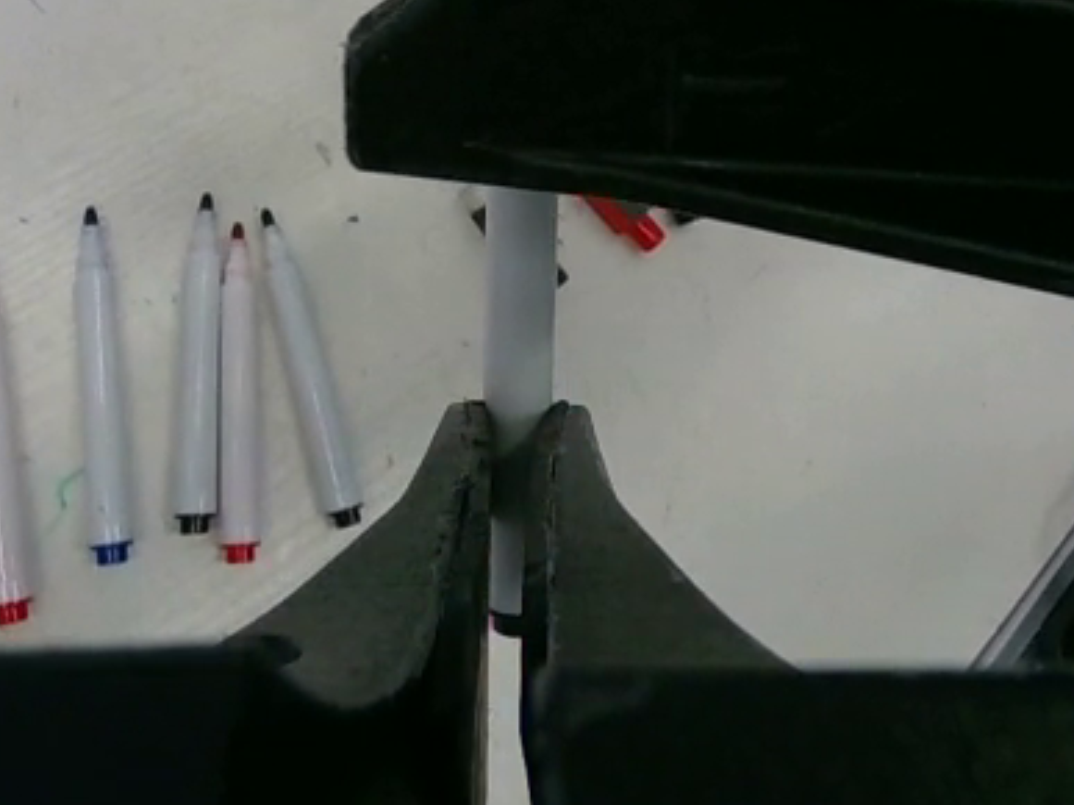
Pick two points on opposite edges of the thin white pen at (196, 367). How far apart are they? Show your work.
Physical size ~ 8.3 cm
Edges: (194, 534), (199, 209)
Size in the image = sqrt((199 - 194)**2 + (534 - 209)**2) = 325 px
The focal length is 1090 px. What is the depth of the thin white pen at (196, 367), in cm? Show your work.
Distance from the camera = focal length * physical size / size in the image = 1090 * 8.3 / 325 = 27.8 cm
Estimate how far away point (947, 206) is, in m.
0.098
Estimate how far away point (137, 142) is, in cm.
28.5
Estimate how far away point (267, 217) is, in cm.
29.4
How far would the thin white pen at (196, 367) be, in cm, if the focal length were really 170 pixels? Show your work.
Distance from the camera = focal length * physical size / size in the image = 170 * 8.3 / 325 = 4.3 cm
